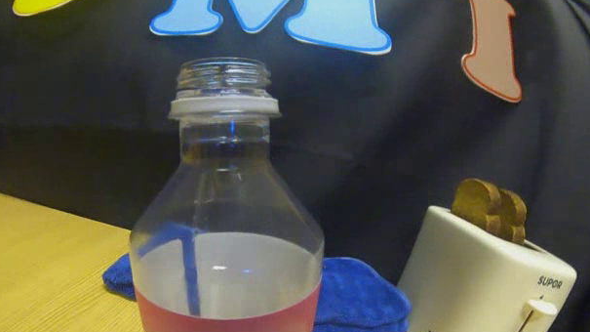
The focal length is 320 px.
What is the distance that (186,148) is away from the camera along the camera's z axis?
8.5cm

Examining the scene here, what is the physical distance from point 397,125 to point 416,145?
43 mm

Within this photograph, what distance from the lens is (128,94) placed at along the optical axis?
1.429 ft

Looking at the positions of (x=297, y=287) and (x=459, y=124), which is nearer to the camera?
(x=297, y=287)

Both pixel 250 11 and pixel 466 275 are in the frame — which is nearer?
pixel 466 275

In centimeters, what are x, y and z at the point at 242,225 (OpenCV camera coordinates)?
(-1.3, 1.6, 7.4)

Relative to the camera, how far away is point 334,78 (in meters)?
0.43

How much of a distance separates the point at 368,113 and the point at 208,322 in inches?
16.23

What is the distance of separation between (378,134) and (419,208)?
135 millimetres

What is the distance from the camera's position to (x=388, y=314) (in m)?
0.28

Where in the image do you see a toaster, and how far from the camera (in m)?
(483, 311), 0.188 m

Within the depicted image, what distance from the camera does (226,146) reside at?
84 millimetres

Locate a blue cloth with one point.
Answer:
(357, 303)

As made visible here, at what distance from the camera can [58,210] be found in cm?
46.4

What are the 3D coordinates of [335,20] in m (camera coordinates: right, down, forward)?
(0.073, -0.253, 0.427)

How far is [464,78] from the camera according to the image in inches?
16.85

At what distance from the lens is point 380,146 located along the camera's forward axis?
17.21 inches

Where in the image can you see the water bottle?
(225, 288)

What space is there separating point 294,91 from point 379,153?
153 millimetres

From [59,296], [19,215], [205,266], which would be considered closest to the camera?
[205,266]
